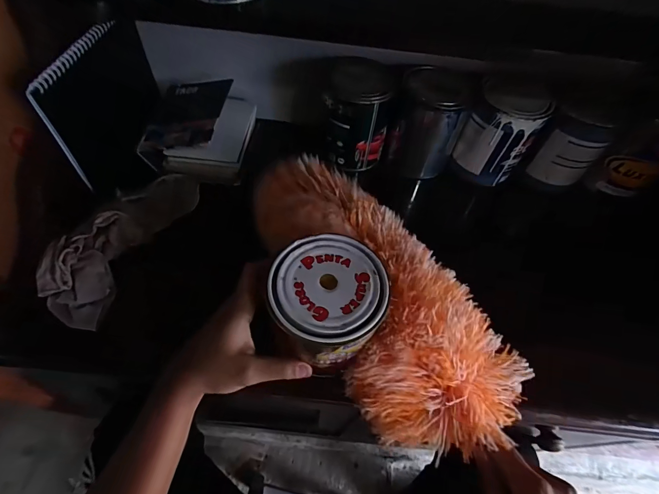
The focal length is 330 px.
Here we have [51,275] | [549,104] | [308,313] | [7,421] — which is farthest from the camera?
[7,421]

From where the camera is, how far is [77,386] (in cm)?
67.2

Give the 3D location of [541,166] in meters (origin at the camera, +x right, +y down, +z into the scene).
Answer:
(0.333, -0.126, 0.525)

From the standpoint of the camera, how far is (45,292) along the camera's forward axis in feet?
1.240

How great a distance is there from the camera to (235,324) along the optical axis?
0.324 m

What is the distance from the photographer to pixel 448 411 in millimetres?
310

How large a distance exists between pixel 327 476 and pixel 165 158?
1.010m

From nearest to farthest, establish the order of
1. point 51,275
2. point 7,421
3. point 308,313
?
point 308,313 < point 51,275 < point 7,421

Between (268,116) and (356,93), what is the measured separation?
7.56 inches

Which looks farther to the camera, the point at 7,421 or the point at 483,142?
the point at 7,421

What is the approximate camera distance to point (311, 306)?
28.2 cm

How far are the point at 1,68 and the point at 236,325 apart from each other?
1.235 ft

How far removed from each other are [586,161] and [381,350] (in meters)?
0.440

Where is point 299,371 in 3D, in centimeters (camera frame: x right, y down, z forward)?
(-2.9, 11.8, 31.5)

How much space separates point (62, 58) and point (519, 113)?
1.852 feet

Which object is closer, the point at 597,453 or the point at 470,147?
the point at 470,147

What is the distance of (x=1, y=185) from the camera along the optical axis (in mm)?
383

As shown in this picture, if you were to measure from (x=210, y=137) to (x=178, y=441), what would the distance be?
0.365 meters

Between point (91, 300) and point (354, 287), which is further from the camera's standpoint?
point (91, 300)

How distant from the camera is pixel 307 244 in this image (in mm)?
316

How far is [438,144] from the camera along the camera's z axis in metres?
0.510

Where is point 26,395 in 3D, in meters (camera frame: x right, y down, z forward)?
(-0.574, 0.281, 0.633)

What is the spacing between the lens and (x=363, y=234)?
1.168 feet
